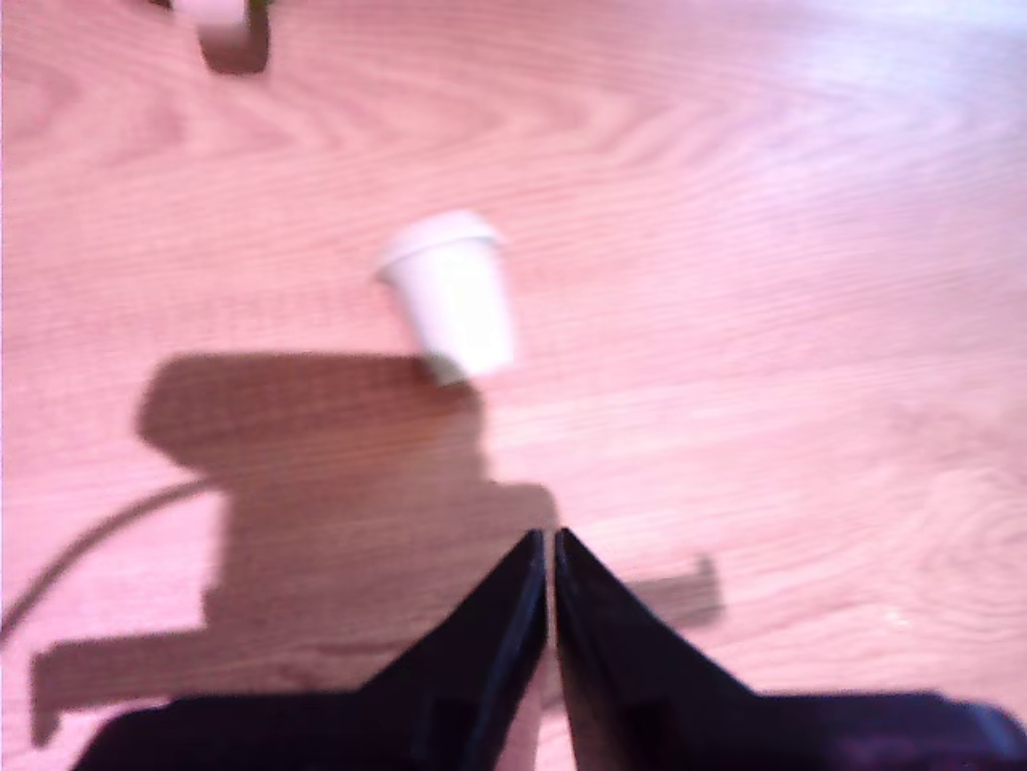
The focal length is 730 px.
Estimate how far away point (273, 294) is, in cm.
21.3
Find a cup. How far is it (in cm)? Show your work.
Location: (440, 265)
Edges: (427, 220), (478, 374)
Size in the image = √((478 - 427)² + (374 - 220)²) = 162 px
Physical size ≈ 4.5 cm
Depth = focal length × physical size / size in the image = 730 × 4.5 / 162 = 20.3 cm
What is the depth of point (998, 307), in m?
0.306
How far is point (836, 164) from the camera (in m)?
0.302
